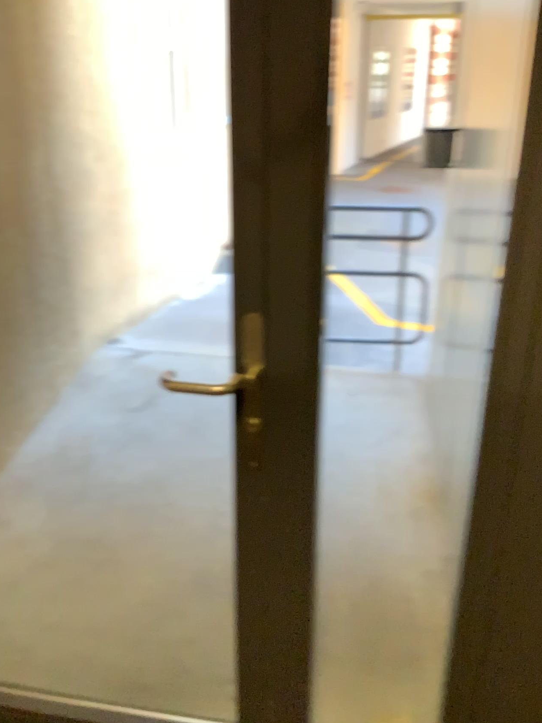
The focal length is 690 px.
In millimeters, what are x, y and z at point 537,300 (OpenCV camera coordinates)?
(391, -89, 1003)

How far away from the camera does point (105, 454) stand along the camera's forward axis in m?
2.93

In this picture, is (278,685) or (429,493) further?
(429,493)

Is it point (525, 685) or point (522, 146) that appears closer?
point (522, 146)

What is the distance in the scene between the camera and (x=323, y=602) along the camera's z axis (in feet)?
7.11

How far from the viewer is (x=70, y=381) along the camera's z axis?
141 inches

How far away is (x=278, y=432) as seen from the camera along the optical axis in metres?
1.18

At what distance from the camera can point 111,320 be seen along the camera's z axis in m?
3.92

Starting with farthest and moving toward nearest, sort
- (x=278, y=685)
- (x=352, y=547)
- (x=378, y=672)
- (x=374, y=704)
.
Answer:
(x=352, y=547) > (x=378, y=672) > (x=374, y=704) > (x=278, y=685)

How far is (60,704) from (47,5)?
310 centimetres

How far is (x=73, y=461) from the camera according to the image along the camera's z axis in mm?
2884

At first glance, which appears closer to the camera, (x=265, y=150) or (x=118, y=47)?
(x=265, y=150)

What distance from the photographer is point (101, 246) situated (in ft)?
12.5

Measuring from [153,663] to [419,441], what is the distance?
1.37m

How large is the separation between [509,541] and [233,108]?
2.71ft

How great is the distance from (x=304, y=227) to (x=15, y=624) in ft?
5.34

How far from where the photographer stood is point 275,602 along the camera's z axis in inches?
51.6

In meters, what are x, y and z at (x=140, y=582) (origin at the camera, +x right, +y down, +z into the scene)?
(-0.41, 0.70, 2.22)

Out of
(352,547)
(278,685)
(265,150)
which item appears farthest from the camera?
(352,547)

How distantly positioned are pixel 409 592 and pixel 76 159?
272 cm

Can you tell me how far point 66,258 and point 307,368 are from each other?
2728 millimetres

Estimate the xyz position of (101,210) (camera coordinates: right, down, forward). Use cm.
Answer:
(-92, -82, 377)

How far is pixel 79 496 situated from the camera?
266cm
